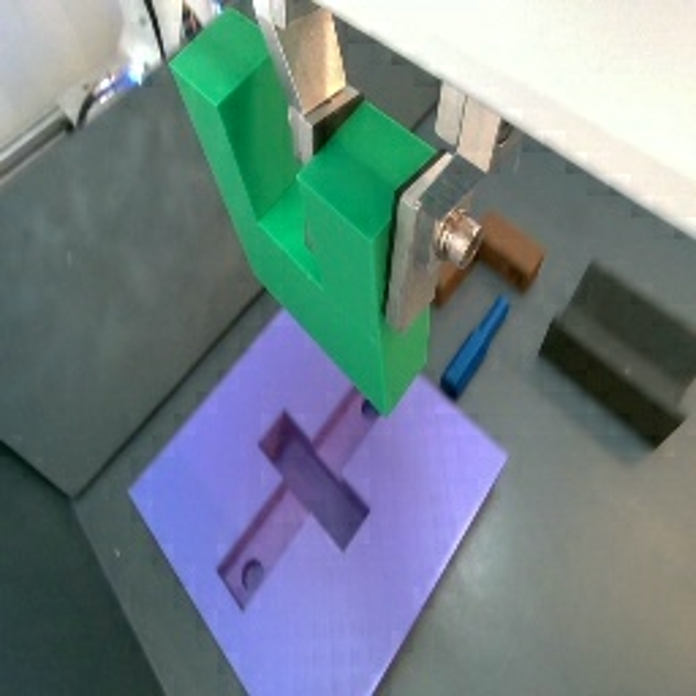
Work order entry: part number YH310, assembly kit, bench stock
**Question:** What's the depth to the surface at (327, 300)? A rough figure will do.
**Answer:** 17 cm

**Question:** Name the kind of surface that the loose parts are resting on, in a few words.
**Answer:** A flat grey work surface

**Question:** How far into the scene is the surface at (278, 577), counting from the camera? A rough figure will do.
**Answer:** 33 cm

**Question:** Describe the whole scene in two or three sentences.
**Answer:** A metal gripper is holding a green, roughly U-shaped block above a purple plate with a cross-shaped recess. Brown, blue and dark grey parts lie nearby on a grey surface. Dark grey panels stand along the left side.

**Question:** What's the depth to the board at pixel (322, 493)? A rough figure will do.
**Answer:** 39 cm

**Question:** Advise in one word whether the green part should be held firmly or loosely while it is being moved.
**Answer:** Firmly

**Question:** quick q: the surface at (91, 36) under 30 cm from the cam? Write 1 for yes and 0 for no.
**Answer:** 0

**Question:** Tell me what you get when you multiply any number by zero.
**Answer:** Always zero

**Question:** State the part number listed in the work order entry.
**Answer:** The part number listed is YH310.

